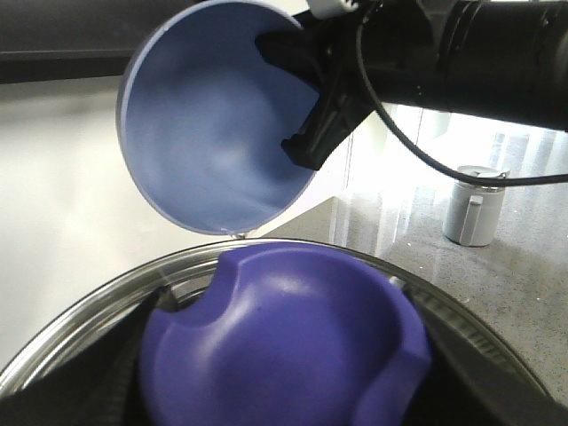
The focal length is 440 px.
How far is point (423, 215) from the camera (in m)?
0.880
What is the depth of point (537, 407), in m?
0.067
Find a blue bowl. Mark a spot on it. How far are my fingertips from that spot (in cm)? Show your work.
Where the fingertips would meet: pixel (282, 319), depth ~ 11.6 cm
Blue bowl: pixel (300, 336), depth ~ 9.8 cm
Ahead = object depth - fingertip depth = 9.8 - 11.6 = -1.8 cm
Right of the fingertips ~ 0.4 cm
Down from the fingertips ~ -0.1 cm
Distance = sqrt(ahead**2 + right**2 + down**2) = sqrt((-1.8)**2 + 0.4**2 + (-0.1)**2) = 1.8 cm
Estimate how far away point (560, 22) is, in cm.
18.6
